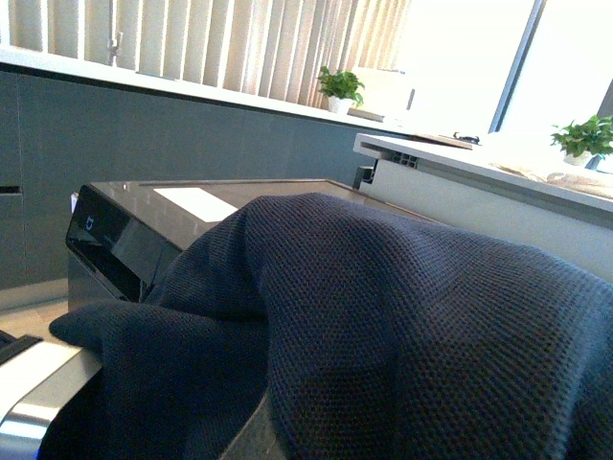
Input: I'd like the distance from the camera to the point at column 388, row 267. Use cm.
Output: approx. 6.7 cm
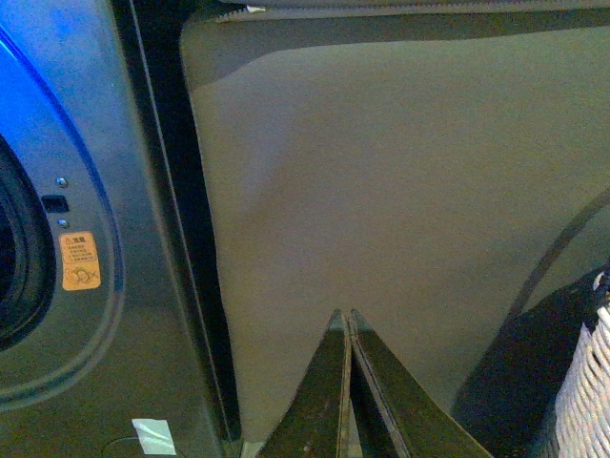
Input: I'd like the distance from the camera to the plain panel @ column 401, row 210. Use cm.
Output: approx. 31.9 cm
